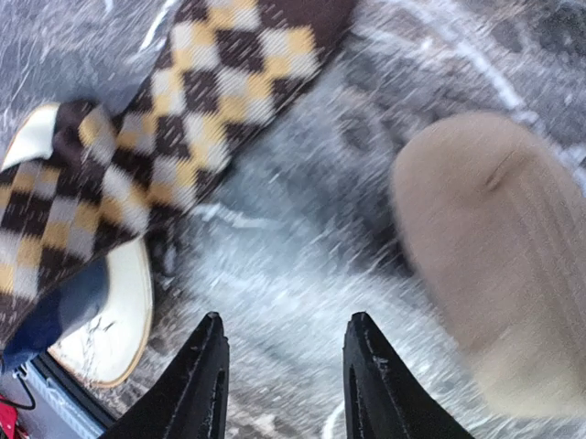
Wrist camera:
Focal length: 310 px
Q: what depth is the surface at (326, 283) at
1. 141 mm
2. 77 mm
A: 1. 141 mm
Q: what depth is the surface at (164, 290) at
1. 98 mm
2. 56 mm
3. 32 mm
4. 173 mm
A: 4. 173 mm
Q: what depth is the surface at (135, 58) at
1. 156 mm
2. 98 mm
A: 1. 156 mm
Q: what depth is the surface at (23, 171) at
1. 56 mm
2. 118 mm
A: 2. 118 mm
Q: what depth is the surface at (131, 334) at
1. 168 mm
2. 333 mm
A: 1. 168 mm
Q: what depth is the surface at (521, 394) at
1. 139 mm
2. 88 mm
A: 2. 88 mm
